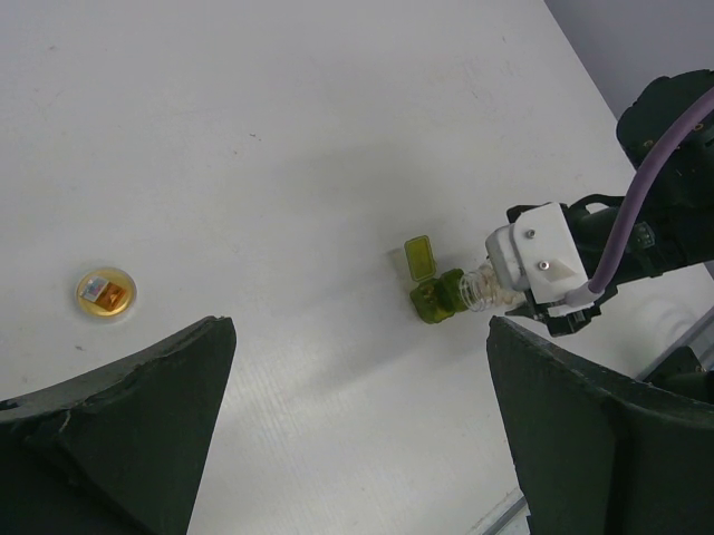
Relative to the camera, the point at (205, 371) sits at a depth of 5 inches.
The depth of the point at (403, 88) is 21 inches.
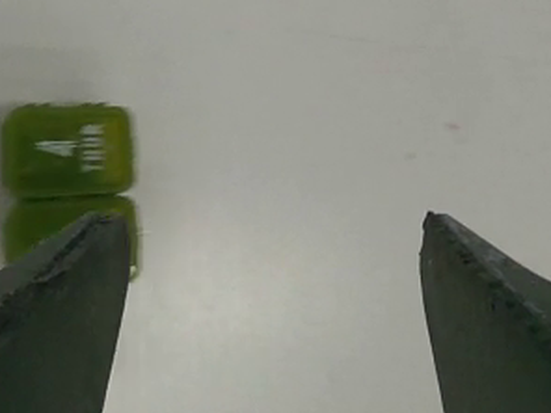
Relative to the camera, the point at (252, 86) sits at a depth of 11 inches.
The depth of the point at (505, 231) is 13 inches.
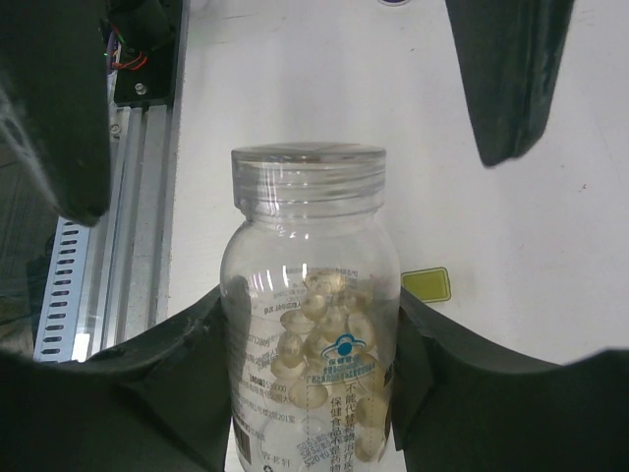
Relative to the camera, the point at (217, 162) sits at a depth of 16 inches.
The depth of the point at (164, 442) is 3 inches.
